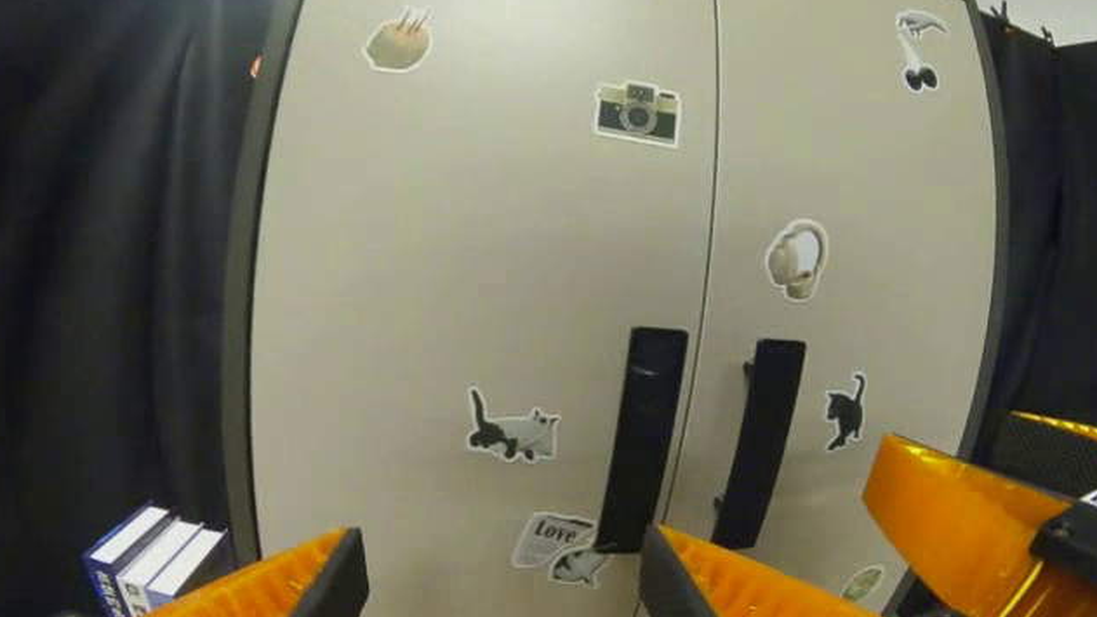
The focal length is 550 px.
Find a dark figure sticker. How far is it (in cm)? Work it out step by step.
Position in the image: (517, 437)
Edges: (473, 418), (554, 445)
Span in the image = √((554 − 473)² + (445 − 418)²) = 85 px
Real span ≈ 4.8 cm
Distance from the camera = focal length × real span / span in the image = 550 × 4.8 / 85 = 31.1 cm
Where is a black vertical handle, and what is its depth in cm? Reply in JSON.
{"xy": [656, 346], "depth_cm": 25.6}
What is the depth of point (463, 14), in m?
0.277
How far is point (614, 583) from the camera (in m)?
0.309
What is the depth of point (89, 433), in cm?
64.8
